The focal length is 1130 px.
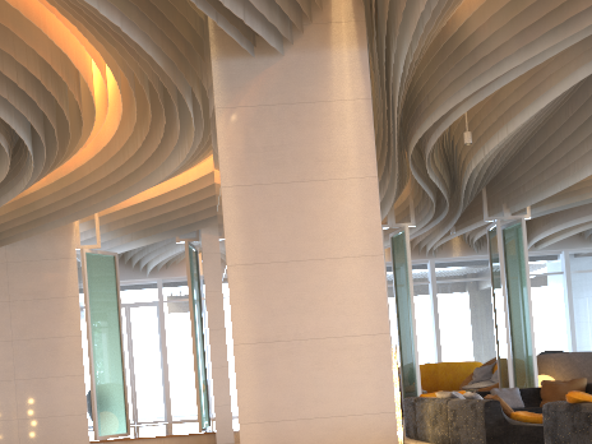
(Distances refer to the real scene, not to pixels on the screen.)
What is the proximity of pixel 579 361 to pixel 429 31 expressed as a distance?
13589 millimetres

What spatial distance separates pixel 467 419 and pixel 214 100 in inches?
197

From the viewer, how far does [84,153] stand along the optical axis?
47.7ft

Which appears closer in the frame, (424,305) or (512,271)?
(512,271)

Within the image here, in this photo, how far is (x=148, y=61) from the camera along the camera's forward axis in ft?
30.6

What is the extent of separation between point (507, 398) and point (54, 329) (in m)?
7.47

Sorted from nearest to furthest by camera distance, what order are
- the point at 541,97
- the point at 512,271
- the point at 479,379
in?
the point at 541,97
the point at 512,271
the point at 479,379

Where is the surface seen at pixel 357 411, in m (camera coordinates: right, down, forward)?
(0.49, 1.49, 8.85)

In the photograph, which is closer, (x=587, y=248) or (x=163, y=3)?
(x=163, y=3)

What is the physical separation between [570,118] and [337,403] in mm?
7369

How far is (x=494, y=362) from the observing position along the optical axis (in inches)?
887

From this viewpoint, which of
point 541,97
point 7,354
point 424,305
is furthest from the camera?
point 424,305

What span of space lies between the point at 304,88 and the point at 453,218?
1163 centimetres

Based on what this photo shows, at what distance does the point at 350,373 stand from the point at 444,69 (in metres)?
3.62

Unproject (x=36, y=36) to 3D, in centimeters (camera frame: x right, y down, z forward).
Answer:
(-218, -154, 964)

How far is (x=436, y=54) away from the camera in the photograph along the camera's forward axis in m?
11.2

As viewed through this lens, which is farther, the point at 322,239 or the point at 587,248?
the point at 587,248

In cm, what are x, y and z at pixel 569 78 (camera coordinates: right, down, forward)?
(257, -133, 1107)

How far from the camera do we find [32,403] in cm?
1820

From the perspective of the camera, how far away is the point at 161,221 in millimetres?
18542

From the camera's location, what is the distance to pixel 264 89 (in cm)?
916

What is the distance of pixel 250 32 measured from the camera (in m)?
9.04

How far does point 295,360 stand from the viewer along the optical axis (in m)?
8.86
